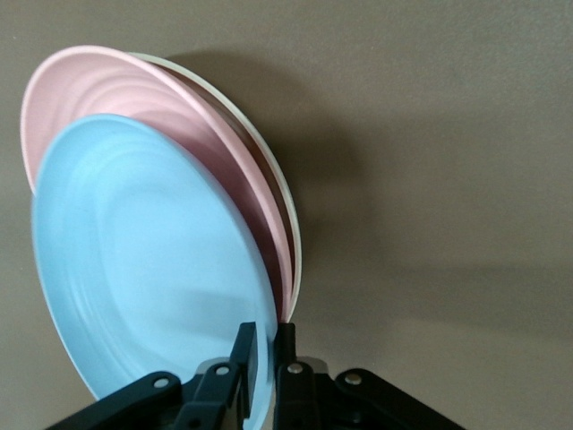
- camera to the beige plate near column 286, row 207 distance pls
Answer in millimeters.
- around 178mm
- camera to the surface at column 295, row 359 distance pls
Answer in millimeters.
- around 125mm
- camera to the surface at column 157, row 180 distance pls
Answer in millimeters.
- around 186mm
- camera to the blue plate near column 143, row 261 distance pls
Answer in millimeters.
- around 210mm
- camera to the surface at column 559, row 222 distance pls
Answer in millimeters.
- around 143mm
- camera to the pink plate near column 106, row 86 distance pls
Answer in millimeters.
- around 193mm
